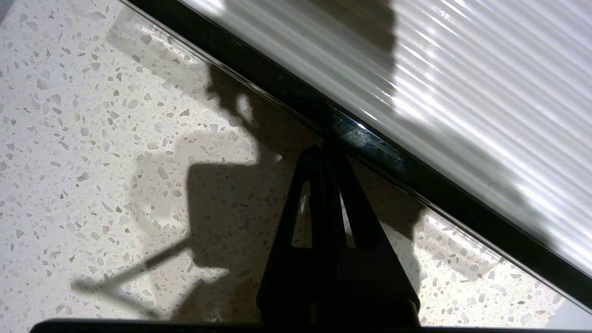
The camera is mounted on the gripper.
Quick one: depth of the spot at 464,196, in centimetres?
About 8.5 cm.
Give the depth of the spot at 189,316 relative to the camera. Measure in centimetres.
About 16.0 cm.
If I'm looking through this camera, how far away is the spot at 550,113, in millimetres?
About 85 mm.
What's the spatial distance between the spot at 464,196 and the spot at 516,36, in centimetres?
About 4.7 cm.
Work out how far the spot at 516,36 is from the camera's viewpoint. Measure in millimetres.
About 83 mm.
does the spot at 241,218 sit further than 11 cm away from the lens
Yes.
